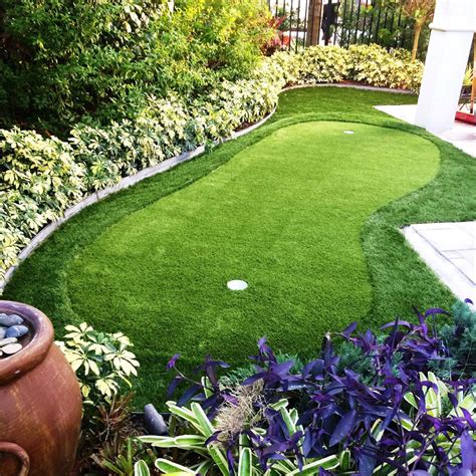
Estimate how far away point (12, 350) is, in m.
1.475
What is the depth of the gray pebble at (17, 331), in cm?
157.0
